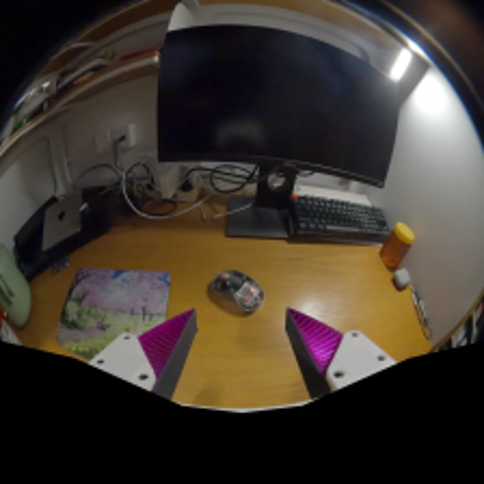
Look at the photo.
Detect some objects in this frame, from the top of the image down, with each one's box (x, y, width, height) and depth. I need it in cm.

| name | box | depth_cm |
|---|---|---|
| white power outlet | [110, 123, 26, 24] | 46.9 |
| white power outlet | [95, 130, 15, 23] | 46.2 |
| black keyboard | [290, 197, 99, 47] | 45.5 |
| orange pill bottle | [380, 223, 35, 47] | 36.9 |
| floral mouse pad | [56, 268, 115, 93] | 27.6 |
| black computer mouse | [210, 270, 54, 41] | 32.2 |

